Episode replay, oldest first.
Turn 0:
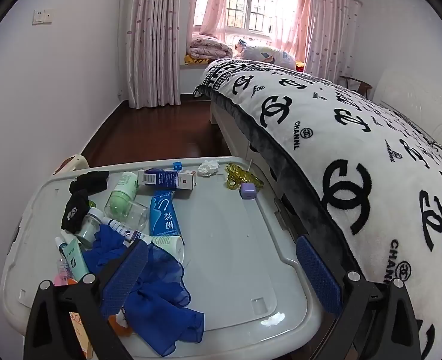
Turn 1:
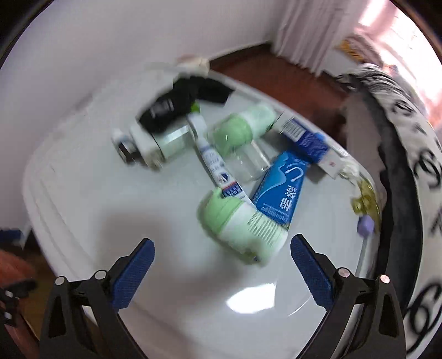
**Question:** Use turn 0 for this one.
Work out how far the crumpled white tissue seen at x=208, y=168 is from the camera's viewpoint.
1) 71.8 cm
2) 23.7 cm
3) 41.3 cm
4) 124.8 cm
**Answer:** 3

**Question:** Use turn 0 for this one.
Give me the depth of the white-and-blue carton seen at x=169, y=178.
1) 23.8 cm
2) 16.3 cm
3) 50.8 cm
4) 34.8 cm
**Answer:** 4

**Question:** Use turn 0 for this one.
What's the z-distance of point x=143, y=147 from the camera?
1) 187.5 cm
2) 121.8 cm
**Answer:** 2

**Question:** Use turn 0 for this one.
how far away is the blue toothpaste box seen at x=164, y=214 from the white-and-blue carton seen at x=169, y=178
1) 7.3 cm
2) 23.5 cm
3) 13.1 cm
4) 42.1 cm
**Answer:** 1

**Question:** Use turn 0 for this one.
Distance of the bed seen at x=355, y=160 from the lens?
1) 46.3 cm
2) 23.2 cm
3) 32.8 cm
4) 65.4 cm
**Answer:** 2

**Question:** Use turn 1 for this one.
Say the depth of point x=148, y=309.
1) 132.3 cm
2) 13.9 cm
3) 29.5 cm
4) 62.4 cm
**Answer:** 2

